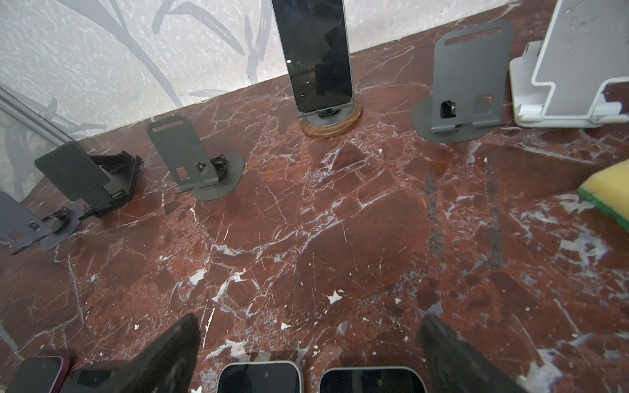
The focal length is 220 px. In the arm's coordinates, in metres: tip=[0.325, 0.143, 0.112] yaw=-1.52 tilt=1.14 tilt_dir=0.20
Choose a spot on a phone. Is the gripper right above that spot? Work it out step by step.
Phone: pixel (311, 21)
Spot straight below the gripper: (346, 348)
Gap right in the picture ~ 0.017 m (as if seen from straight overhead; perspective puts the point's pixel left of the landing spot)
Gap up in the picture ~ 0.257 m
Picture right, in the arm's axes = (cos(yaw), sin(yaw)) = (cos(-1.52), sin(-1.52)) = (0.051, -0.999)
Picture up, in the arm's axes = (-sin(yaw), cos(yaw)) = (0.999, 0.051)
Move = gap right * picture right + gap up * picture up = 0.017 * (0.051, -0.999) + 0.257 * (0.999, 0.051) = (0.258, -0.004) m
Target = tip + move = (0.325, 0.143) + (0.258, -0.004) = (0.583, 0.139) m
Length of the move = sqrt(0.258**2 + (-0.004)**2) = 0.258 m
Lined up (within 0.02 m)? 0.258 >= 0.02, so no
